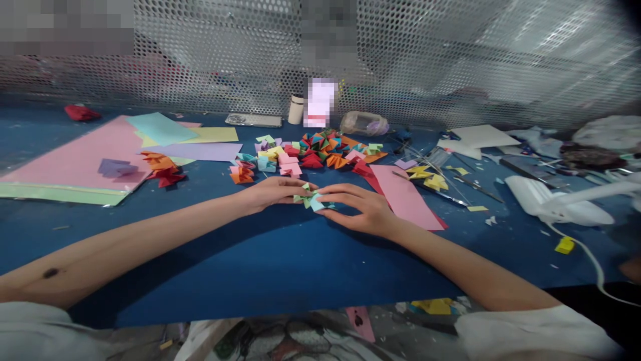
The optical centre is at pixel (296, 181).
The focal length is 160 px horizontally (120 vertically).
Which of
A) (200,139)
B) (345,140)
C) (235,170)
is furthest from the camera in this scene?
(345,140)

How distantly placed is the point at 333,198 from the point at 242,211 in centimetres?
12.7

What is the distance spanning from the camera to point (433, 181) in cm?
36.7

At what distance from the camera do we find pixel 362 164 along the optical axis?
1.225 feet

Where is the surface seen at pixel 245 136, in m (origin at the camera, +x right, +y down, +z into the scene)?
(-0.140, -0.165, 0.432)

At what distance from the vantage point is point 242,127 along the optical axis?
0.46 metres

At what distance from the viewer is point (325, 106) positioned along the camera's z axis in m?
0.52

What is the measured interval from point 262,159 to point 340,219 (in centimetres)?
22.1

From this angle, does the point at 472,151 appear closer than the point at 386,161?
No

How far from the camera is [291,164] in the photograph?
0.33 meters

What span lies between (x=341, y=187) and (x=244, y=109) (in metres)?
0.49

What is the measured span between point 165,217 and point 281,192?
146 mm

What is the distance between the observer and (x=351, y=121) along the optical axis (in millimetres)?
452

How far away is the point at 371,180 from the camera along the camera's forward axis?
36.6 centimetres

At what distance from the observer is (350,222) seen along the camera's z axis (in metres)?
0.22

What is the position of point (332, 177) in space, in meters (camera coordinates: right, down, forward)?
(0.083, -0.011, 0.355)

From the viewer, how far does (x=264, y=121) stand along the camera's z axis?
489mm

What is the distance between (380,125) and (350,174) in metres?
0.24

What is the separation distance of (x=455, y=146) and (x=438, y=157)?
15.2 centimetres

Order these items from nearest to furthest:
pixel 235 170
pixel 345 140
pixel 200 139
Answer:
pixel 235 170, pixel 200 139, pixel 345 140

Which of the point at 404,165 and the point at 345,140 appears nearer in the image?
the point at 404,165

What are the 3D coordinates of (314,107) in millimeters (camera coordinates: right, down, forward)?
(60, -319, 505)

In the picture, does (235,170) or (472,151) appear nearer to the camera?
(235,170)
